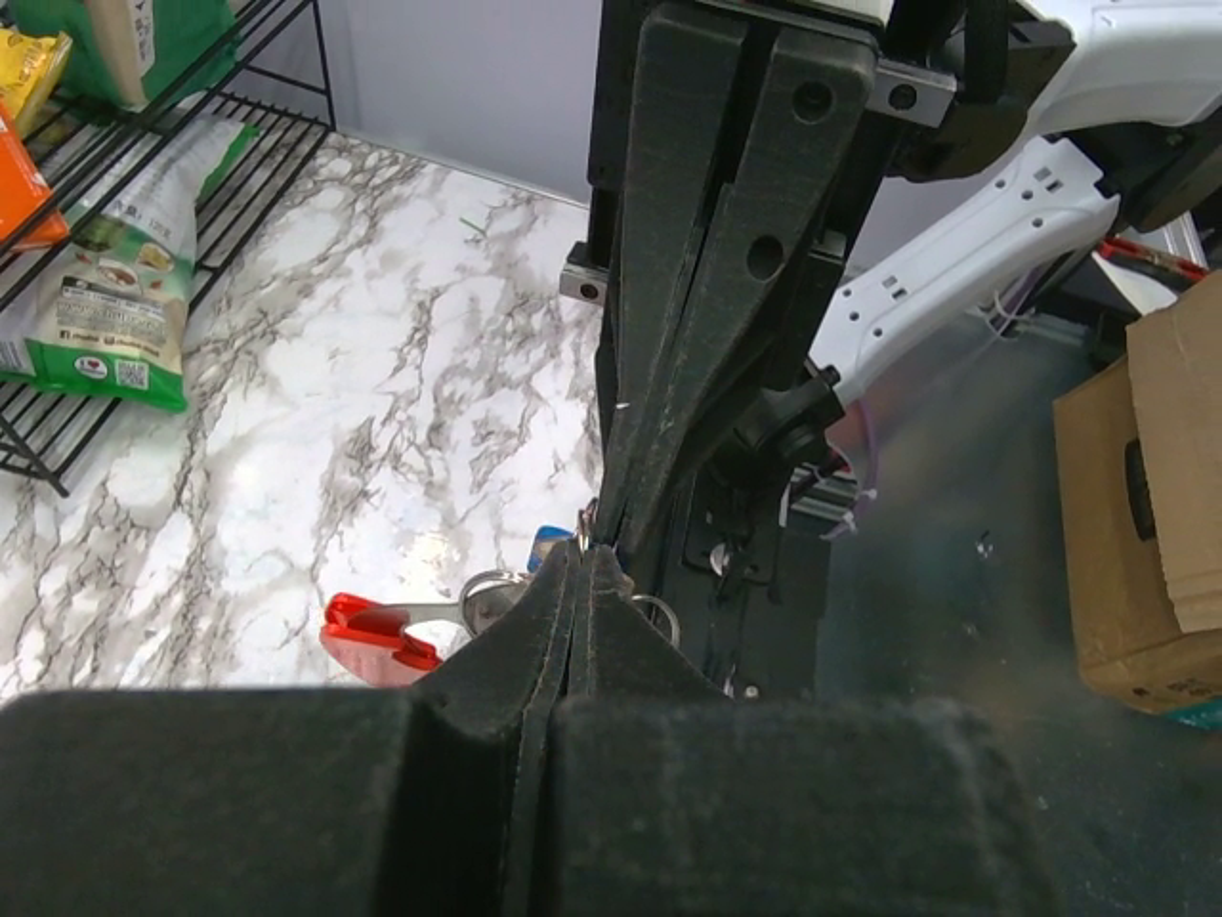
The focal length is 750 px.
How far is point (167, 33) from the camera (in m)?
0.475
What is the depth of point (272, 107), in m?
0.719
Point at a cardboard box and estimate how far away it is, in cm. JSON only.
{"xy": [1138, 658], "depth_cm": 51.6}
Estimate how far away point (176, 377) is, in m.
0.516
